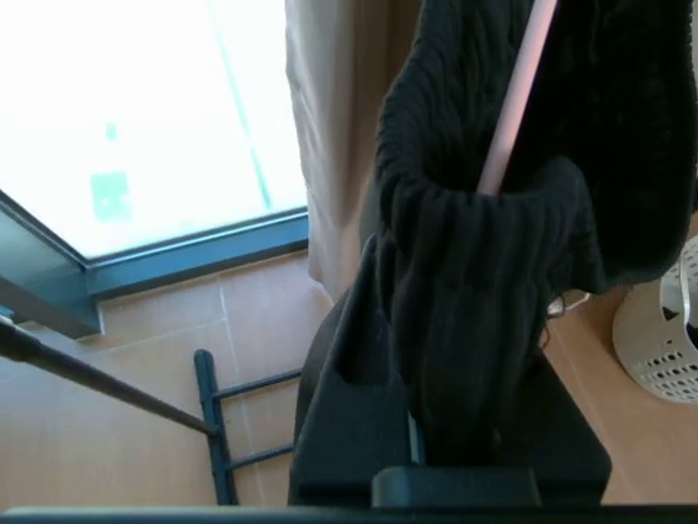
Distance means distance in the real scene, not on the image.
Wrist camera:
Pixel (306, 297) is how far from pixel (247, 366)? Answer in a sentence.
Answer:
The vector from pixel (247, 366) to pixel (306, 297) has a length of 0.229 m.
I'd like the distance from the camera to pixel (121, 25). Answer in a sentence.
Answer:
Pixel (121, 25) sits 0.725 m from the camera.
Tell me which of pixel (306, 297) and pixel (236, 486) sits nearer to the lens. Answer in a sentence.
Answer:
In this photo, of pixel (306, 297) and pixel (236, 486), the one closer to the camera is pixel (236, 486).
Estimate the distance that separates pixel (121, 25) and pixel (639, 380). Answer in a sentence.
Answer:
Pixel (121, 25) and pixel (639, 380) sit about 1.308 m from each other.
